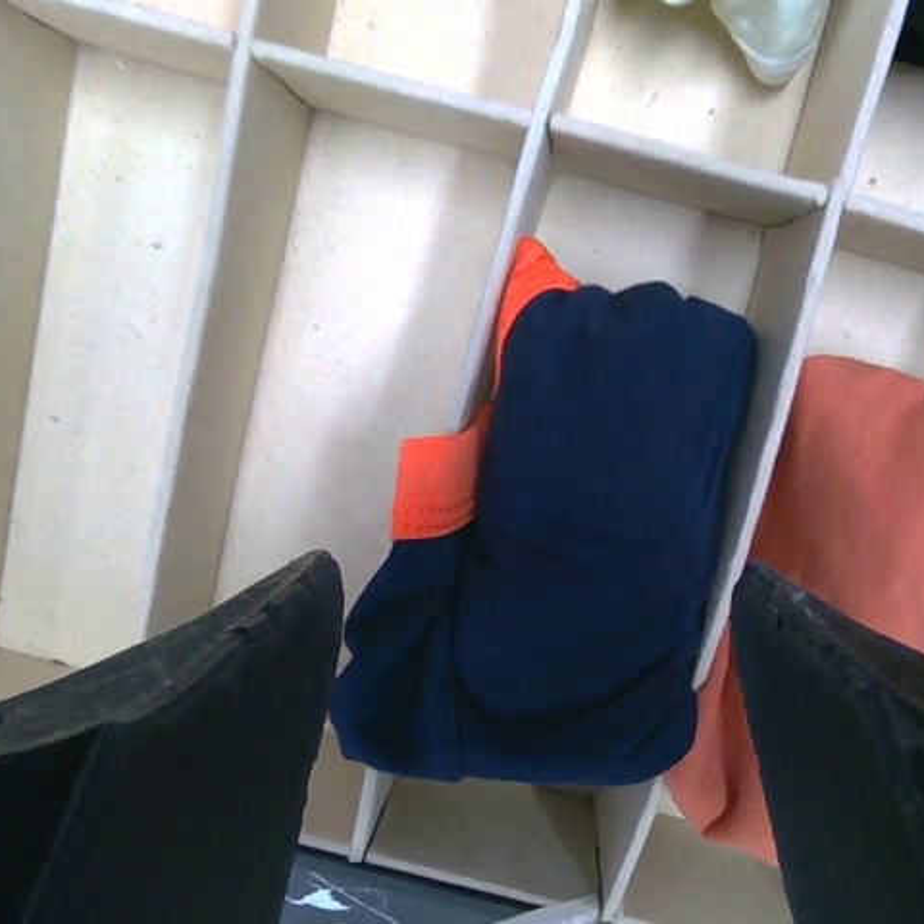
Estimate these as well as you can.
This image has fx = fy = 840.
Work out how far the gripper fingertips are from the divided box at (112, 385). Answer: 13.2 cm from the fingertips.
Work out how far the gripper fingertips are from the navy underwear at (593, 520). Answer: 2.0 cm from the fingertips.
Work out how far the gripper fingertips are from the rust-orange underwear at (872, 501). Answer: 6.9 cm from the fingertips.
